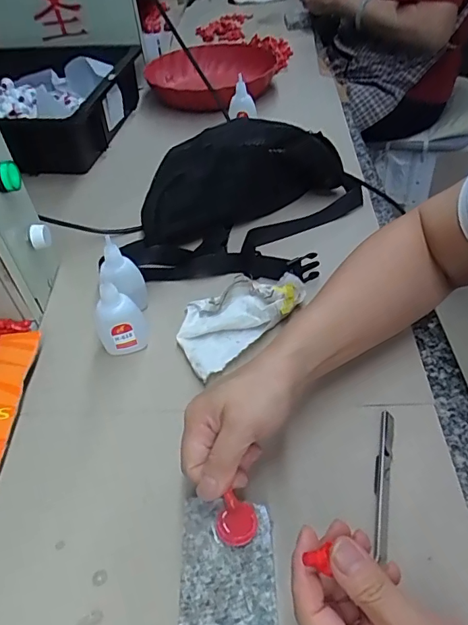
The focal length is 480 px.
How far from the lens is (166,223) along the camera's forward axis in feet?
1.865

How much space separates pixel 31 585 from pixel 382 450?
271 millimetres

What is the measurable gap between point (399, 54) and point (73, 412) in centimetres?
117.6

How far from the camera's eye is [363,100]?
1.205m

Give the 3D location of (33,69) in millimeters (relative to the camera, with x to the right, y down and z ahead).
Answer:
(-404, -489, 963)

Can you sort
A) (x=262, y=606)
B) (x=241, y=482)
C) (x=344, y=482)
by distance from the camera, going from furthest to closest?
(x=344, y=482), (x=241, y=482), (x=262, y=606)

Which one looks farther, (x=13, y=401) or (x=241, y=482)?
(x=13, y=401)

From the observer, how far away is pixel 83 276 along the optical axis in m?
0.589

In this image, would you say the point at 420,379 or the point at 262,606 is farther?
the point at 420,379

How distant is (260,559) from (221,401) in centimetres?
10.5

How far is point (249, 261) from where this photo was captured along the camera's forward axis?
545mm

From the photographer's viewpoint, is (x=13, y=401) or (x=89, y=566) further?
(x=13, y=401)

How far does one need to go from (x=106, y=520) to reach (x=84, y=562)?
1.21 inches

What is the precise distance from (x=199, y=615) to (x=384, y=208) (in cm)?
50.9

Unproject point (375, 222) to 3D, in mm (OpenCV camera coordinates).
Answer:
(182, -116, 612)

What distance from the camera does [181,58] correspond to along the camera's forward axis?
1.027 meters

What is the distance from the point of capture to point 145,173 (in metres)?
0.879

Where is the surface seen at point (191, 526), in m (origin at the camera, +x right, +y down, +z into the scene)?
(-0.030, 0.149, 0.330)

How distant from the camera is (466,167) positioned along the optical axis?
4.306 feet

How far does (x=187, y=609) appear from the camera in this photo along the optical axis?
29.4cm

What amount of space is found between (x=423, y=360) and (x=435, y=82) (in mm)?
1097

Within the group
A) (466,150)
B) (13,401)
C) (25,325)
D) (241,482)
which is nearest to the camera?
(241,482)

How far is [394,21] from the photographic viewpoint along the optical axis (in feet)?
3.495
